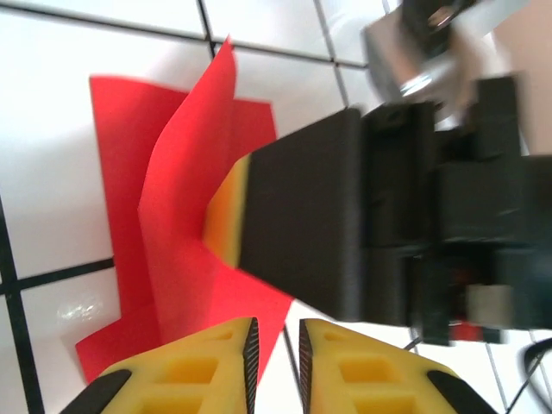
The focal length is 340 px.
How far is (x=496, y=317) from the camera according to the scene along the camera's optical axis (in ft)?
0.250

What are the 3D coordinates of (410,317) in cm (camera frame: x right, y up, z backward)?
(3.7, -2.9, -9.1)

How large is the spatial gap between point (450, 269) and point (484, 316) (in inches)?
0.64

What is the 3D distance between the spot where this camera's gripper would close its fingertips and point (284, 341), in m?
0.078

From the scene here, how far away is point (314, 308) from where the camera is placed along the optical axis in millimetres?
87

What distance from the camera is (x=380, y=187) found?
0.097m

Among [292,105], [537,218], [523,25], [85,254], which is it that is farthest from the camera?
[523,25]

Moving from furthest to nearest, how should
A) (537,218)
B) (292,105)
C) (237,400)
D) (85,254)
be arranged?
(292,105) → (85,254) → (537,218) → (237,400)

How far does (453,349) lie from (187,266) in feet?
0.722

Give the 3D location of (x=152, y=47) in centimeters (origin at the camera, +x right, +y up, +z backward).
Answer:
(-5.7, 7.5, -15.7)

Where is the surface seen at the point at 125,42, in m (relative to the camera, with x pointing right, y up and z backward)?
(-0.066, 0.073, -0.149)

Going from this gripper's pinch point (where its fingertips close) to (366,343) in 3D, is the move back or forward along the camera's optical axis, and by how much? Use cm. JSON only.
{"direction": "back", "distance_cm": 2.1}

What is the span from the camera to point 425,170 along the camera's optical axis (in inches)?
3.59

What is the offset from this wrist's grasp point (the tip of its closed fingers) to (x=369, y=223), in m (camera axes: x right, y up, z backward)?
(0.025, 0.030, -0.001)

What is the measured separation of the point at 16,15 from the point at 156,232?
0.313 feet

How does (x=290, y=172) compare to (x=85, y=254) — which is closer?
(x=290, y=172)

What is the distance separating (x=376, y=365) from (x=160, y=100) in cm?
13.7

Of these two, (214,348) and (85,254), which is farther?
(85,254)

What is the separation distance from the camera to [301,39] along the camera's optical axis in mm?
224

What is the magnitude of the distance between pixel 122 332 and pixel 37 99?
91 millimetres

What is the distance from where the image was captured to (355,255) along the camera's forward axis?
0.285ft

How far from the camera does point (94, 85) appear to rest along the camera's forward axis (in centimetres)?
13.7

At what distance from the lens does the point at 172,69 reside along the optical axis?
0.161 metres

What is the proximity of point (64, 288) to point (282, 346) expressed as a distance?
9.9 centimetres

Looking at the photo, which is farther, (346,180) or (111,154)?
(111,154)

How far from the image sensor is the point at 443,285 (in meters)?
0.091

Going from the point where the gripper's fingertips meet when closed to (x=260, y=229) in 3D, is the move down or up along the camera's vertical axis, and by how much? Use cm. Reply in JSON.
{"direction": "up", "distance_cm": 2.8}
